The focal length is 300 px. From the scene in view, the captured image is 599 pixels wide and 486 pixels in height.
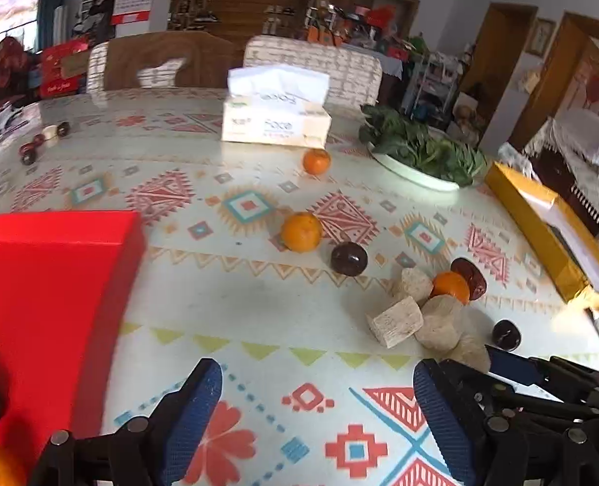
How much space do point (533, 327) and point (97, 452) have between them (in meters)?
0.348

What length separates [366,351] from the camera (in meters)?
0.188

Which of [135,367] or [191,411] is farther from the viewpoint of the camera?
[135,367]

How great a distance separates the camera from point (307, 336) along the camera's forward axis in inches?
7.48

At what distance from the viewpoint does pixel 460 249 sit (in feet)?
0.981

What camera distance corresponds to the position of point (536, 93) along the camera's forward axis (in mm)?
1788

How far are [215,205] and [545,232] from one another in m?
0.431

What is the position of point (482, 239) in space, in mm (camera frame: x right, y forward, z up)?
(229, 330, 11)

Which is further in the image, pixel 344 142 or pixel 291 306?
pixel 344 142

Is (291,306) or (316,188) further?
(316,188)

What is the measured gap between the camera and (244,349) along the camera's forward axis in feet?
0.575

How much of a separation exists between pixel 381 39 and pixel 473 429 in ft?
10.105

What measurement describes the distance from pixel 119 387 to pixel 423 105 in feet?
13.499

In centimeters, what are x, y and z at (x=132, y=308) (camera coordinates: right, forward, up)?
(-11.5, 17.9, -4.1)

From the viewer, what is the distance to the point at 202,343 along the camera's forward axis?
0.173 metres

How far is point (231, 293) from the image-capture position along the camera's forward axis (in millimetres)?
205

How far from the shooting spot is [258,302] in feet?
0.669

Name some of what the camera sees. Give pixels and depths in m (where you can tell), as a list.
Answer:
- red tray [45, 264]
- bench [271, 303]: 0.205 m
